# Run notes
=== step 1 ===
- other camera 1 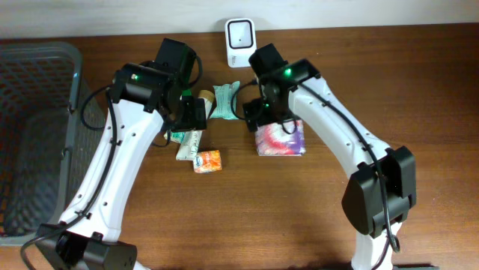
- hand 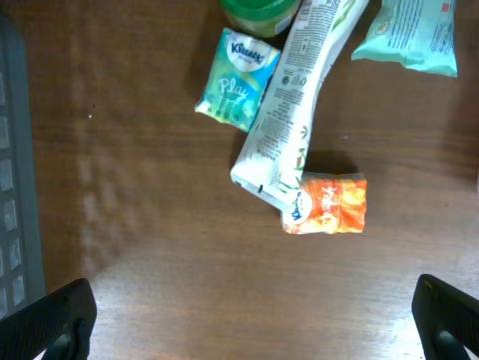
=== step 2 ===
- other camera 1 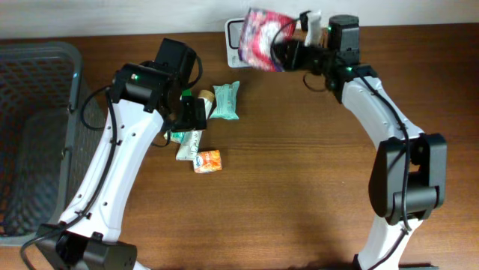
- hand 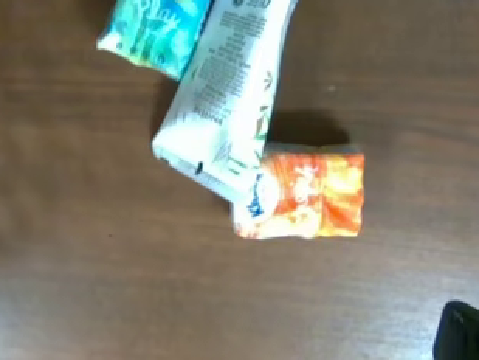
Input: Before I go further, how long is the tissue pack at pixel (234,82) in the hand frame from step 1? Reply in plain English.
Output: Roughly 7.4 centimeters.
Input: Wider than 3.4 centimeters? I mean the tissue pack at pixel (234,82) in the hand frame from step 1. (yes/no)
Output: Yes
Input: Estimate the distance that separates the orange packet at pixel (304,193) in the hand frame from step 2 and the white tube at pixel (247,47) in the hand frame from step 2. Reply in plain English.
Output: About 9.1 centimeters, straight-line.
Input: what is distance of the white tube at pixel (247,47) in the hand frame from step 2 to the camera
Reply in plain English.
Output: 25.7 centimeters.
